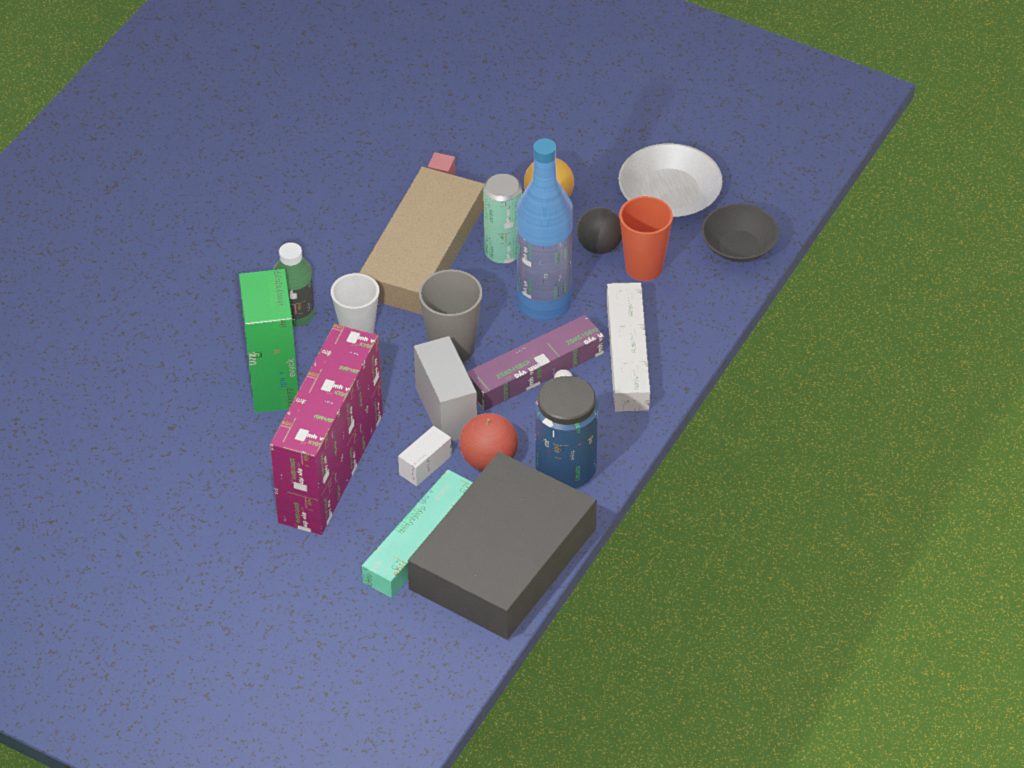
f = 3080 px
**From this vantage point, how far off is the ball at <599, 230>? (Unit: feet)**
14.2

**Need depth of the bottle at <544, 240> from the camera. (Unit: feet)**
13.7

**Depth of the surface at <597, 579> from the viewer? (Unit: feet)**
16.5

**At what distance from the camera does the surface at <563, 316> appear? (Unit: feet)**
14.1

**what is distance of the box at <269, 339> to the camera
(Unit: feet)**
13.4

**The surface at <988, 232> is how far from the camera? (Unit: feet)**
18.2

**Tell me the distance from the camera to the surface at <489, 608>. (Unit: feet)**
12.8

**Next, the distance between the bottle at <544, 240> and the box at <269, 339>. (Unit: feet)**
1.3

